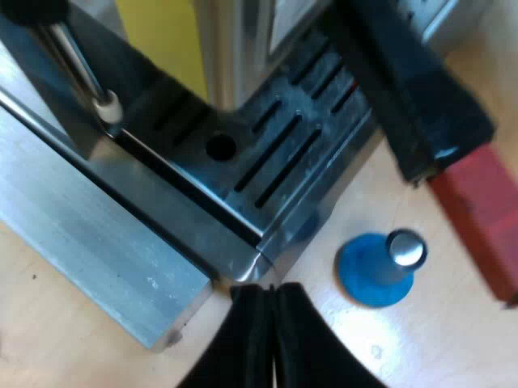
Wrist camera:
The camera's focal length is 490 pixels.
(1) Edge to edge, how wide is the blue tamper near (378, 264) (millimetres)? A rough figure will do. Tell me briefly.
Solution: To grasp the blue tamper near (378, 264), the gripper must open about 48mm.
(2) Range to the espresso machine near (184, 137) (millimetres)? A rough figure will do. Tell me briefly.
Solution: The distance from the camera to the espresso machine near (184, 137) is 301mm.
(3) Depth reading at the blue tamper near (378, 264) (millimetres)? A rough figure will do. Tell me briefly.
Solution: The blue tamper near (378, 264) is at a depth of 293mm.
